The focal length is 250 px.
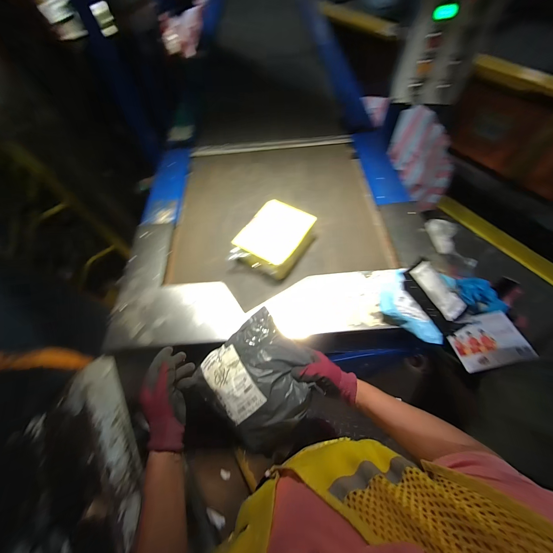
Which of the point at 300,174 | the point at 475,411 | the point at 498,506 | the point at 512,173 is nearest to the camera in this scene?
the point at 498,506

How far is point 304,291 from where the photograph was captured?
630 mm

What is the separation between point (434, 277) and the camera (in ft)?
1.86

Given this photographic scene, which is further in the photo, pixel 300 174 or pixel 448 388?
pixel 448 388

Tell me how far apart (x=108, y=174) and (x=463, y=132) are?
8.432ft

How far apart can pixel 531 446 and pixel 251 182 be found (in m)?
1.35

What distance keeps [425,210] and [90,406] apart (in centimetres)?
186.3

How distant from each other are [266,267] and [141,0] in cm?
223.8

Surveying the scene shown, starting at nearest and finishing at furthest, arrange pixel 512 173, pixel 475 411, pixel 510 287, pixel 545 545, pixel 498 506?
pixel 545 545 < pixel 498 506 < pixel 475 411 < pixel 510 287 < pixel 512 173

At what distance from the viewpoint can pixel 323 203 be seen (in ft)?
2.63

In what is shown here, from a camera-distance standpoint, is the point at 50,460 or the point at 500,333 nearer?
the point at 50,460

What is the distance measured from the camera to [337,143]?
3.130ft

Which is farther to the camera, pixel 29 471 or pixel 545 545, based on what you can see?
pixel 29 471

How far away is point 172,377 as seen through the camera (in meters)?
0.43

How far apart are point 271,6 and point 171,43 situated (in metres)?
0.80

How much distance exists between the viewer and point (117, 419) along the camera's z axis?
1.739 feet

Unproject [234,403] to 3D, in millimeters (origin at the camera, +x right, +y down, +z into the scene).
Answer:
(-71, 216, 425)

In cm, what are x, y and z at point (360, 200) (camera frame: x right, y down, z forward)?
(26.1, -23.6, 77.8)

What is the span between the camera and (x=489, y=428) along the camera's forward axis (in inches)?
39.41

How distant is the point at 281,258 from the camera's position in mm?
649

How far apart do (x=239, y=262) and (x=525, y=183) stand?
1814 mm

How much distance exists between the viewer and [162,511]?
35.9cm

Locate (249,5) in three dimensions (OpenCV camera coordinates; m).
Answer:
(-0.185, -1.888, 1.740)
